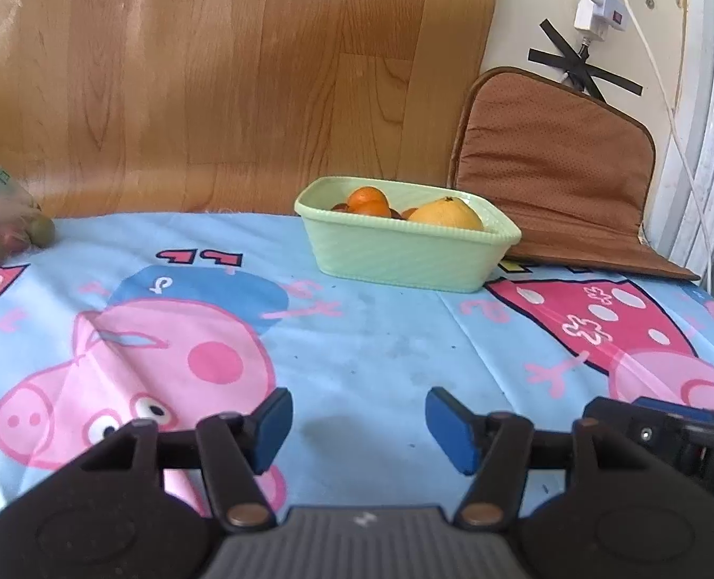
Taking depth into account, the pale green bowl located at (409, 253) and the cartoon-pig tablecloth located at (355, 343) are 3.4in apart.
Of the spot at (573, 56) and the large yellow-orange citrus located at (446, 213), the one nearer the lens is the large yellow-orange citrus located at (446, 213).
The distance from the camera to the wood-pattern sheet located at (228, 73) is 15.9in.
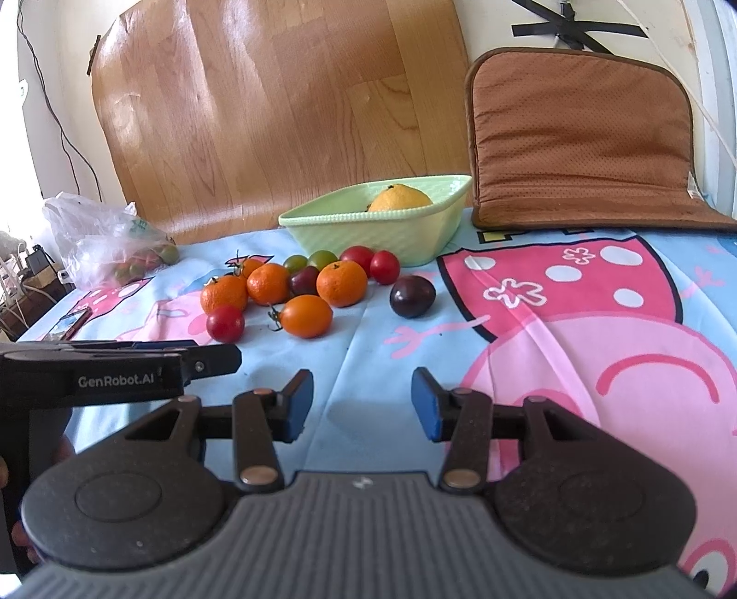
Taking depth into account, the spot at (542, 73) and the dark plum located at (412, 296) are 15.5in apart.
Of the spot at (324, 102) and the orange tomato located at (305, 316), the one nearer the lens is the orange tomato located at (305, 316).
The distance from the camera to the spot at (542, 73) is 13.6in.
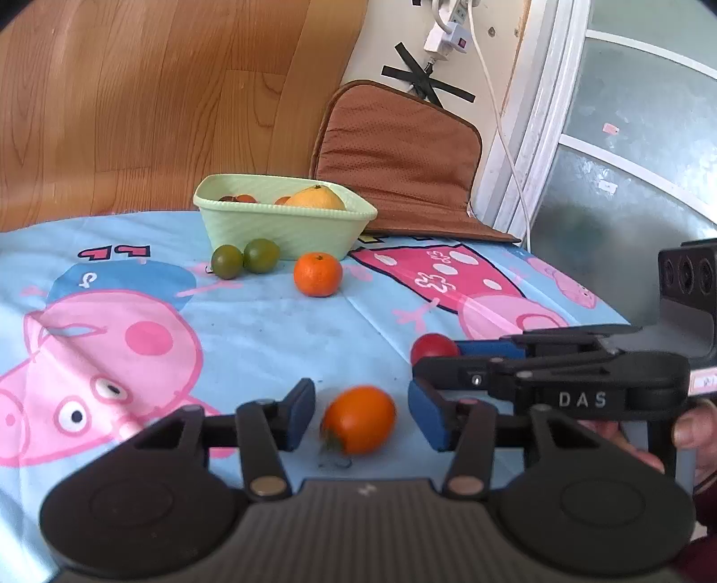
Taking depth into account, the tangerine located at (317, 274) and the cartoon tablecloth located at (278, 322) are 2.0in apart.
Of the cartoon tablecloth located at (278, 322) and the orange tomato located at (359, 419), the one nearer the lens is the orange tomato.
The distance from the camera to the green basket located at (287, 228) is 11.0in.
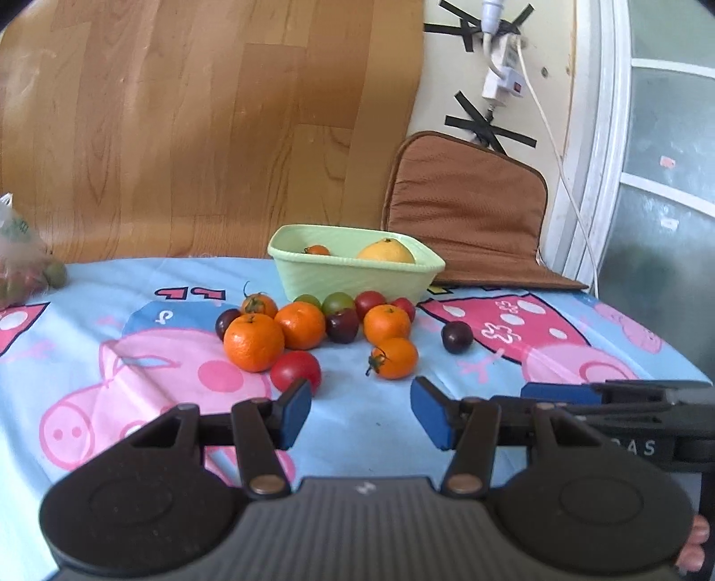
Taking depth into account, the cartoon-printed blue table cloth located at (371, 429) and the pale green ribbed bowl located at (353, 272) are 6.1in apart.
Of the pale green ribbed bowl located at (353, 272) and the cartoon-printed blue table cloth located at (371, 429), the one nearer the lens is the cartoon-printed blue table cloth.
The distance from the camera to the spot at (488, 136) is 21.4in.
